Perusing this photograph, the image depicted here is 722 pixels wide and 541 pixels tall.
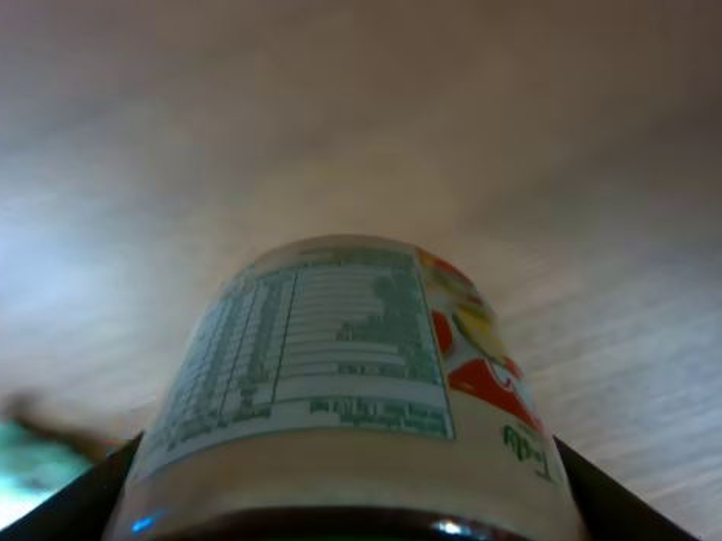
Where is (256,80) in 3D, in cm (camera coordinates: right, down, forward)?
(-4.2, -7.7, 20.3)

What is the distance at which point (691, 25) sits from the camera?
0.199 m

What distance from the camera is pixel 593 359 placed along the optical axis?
9.30 inches

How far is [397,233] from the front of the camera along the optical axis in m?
0.220

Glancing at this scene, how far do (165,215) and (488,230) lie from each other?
141 millimetres

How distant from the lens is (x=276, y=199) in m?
0.215

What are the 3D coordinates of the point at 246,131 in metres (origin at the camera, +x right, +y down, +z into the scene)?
(-0.048, -0.058, 0.208)

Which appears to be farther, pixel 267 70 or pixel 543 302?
pixel 543 302

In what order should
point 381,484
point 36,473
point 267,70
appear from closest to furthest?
point 381,484 → point 267,70 → point 36,473

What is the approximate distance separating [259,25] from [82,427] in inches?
8.16

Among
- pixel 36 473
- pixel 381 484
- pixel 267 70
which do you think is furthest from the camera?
pixel 36 473

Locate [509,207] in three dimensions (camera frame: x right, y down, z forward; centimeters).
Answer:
(6.4, -2.7, 21.7)

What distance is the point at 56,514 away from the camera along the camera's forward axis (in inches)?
2.40

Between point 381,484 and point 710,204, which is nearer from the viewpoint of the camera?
point 381,484

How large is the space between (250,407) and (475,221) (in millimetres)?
171

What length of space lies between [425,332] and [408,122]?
0.149 meters

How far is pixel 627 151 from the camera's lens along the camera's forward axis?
211mm

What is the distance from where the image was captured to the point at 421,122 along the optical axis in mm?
208

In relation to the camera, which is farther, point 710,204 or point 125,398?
point 125,398

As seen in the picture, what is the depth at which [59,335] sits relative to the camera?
0.231m

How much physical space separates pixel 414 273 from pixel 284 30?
152 millimetres

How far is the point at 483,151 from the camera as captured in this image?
0.693 feet

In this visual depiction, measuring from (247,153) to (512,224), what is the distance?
0.387 feet
